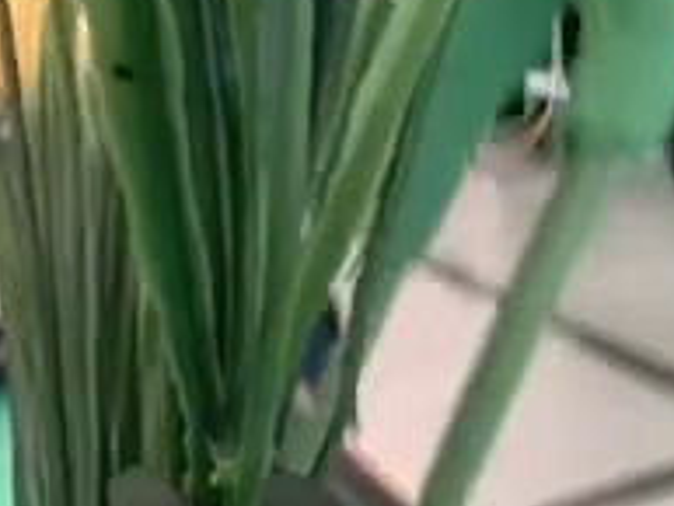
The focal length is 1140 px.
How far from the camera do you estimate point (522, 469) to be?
207.1 centimetres

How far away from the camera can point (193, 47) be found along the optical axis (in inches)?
3.76

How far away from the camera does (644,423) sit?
2.18m

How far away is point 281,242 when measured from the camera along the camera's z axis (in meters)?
0.10

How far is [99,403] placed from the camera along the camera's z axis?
122mm

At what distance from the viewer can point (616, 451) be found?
2089mm

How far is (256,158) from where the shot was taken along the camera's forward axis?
0.10 metres

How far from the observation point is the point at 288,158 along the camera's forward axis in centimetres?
10.0

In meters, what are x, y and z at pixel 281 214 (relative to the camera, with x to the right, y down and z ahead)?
(-0.005, -0.003, 0.101)

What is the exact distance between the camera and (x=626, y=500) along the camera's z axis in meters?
1.94
